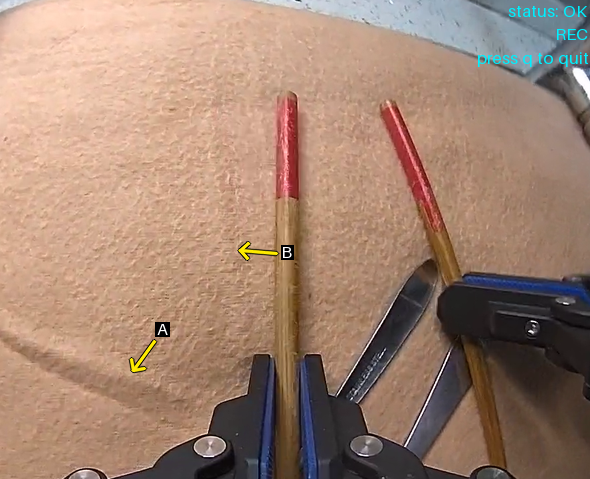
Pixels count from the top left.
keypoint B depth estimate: 5.1 in
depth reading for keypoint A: 4.2 in
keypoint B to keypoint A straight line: 2.0 in
